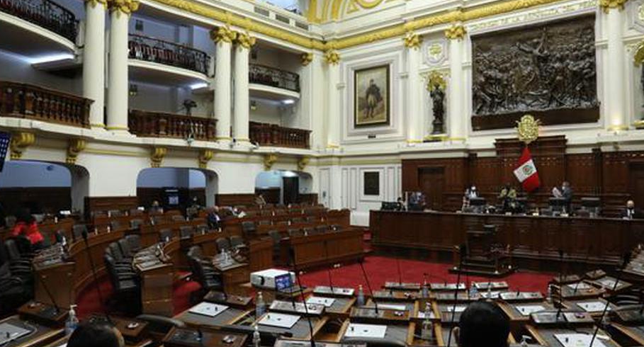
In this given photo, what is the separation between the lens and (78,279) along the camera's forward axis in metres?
6.37

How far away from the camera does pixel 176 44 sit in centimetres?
1412

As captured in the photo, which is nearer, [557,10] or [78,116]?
[78,116]

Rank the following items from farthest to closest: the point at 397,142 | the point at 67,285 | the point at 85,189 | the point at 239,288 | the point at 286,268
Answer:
the point at 397,142 > the point at 85,189 > the point at 286,268 > the point at 239,288 > the point at 67,285

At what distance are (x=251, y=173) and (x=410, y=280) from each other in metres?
7.99

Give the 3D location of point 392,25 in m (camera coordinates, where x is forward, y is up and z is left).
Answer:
(16.21, 5.07, -2.41)

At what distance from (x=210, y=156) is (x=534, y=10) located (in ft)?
33.5

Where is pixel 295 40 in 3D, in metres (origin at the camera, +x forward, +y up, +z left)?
(16.94, 4.77, 0.93)

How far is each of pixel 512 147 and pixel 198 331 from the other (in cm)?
1211

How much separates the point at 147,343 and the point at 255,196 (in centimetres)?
1257

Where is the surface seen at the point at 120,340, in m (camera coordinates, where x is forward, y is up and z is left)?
(1.90, -0.67, 0.80)

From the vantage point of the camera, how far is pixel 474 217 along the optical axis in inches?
414

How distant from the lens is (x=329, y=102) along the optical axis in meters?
17.7

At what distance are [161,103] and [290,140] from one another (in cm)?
446

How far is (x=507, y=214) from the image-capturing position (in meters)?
10.3

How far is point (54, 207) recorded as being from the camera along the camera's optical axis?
14.3 m

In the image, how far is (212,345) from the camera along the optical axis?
2879mm

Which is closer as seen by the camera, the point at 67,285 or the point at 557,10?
the point at 67,285

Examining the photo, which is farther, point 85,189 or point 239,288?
point 85,189

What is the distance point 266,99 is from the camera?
713 inches

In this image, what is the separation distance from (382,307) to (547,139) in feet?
34.6

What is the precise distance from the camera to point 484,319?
1.89m

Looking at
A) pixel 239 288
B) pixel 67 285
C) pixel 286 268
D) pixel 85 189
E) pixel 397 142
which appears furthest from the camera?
pixel 397 142
